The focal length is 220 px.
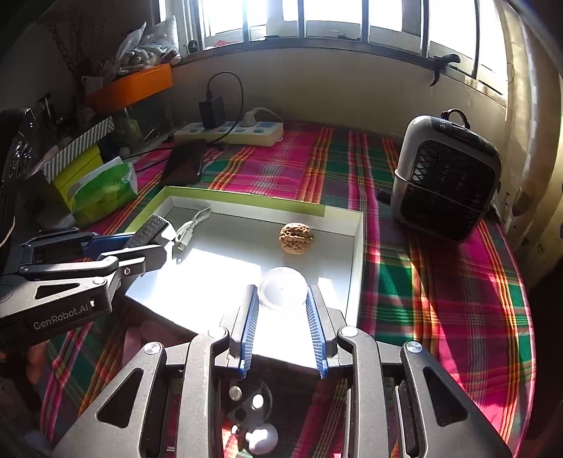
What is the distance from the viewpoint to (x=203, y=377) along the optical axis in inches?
2.11

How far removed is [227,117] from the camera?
20.24 inches

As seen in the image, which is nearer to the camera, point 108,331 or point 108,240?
point 108,240

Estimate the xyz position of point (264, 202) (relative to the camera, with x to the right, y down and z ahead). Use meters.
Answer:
(-0.017, -0.035, 0.225)

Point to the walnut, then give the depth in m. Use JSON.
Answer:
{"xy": [296, 237], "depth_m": 0.195}

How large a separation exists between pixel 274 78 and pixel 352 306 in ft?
1.66

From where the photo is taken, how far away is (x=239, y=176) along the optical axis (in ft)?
1.03

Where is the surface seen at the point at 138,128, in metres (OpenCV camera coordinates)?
(-0.374, -0.282, 0.428)

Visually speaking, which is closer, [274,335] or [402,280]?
[274,335]

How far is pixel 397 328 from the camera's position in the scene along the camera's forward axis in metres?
0.15

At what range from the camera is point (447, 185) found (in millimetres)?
165

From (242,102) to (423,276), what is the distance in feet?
1.74

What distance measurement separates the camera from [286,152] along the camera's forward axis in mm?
364

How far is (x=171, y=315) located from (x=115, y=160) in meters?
0.28

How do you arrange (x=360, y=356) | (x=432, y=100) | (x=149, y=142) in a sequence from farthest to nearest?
(x=149, y=142)
(x=432, y=100)
(x=360, y=356)

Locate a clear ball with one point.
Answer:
(282, 287)

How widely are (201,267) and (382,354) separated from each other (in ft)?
0.60

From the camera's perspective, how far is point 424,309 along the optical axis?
0.530ft

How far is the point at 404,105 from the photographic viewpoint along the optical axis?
36.3 cm
